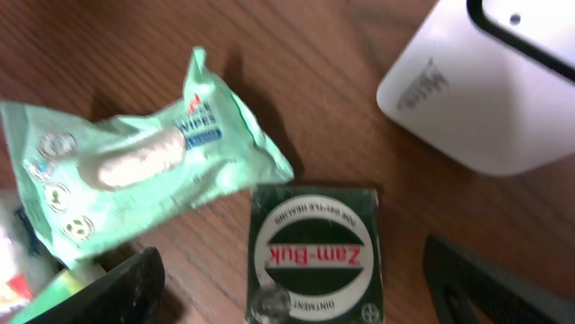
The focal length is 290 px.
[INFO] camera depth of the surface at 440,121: 155 mm.
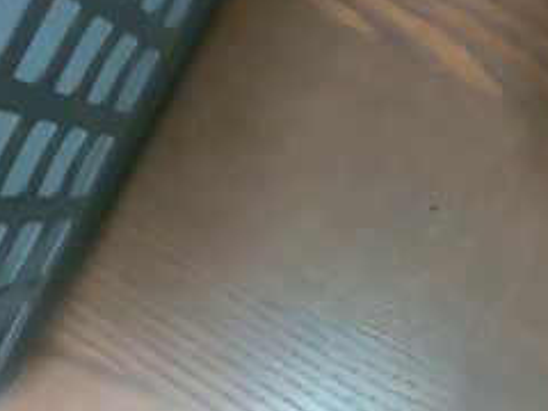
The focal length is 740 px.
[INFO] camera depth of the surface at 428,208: 314 mm.
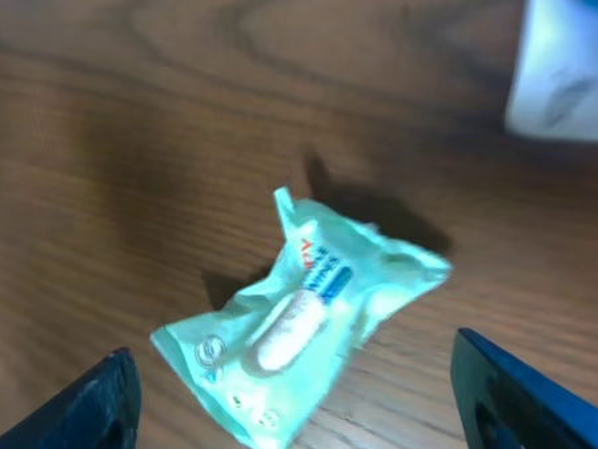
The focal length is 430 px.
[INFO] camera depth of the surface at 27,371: 267 mm.
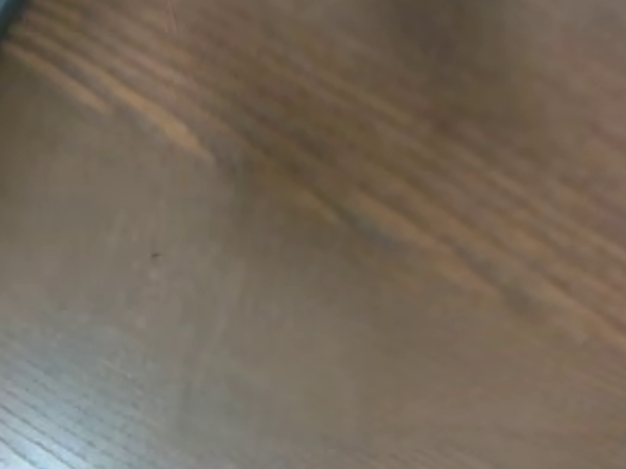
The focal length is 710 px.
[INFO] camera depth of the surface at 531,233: 388 mm.
